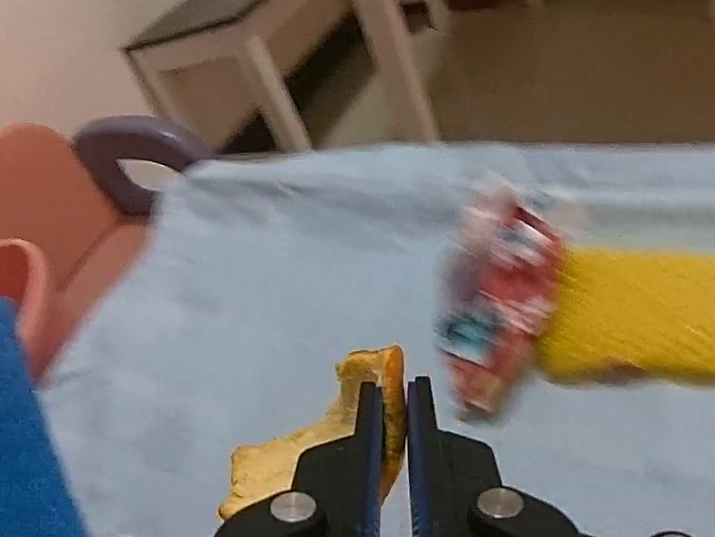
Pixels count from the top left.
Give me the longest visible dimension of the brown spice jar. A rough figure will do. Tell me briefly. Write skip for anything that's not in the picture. skip
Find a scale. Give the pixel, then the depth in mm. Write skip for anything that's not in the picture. skip
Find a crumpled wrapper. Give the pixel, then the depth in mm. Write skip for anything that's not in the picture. <501, 295>, 204 mm
